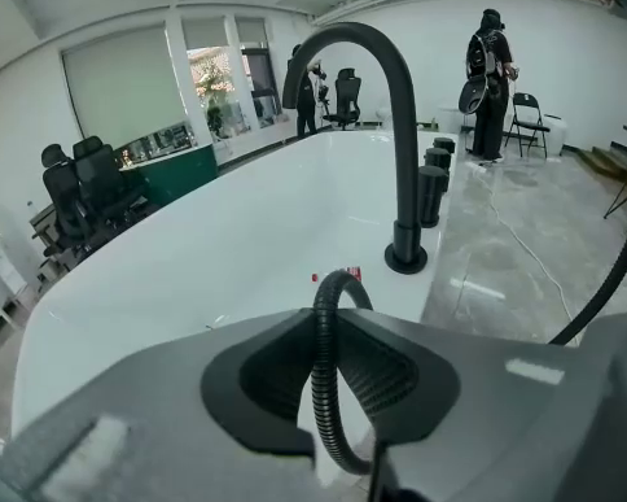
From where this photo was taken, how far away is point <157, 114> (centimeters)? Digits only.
194.6
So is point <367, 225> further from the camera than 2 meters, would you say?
No.
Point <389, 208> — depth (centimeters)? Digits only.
92.1
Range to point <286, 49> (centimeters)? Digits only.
253.7
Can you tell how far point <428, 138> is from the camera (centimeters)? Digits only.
69.4
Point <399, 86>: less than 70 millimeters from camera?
No.
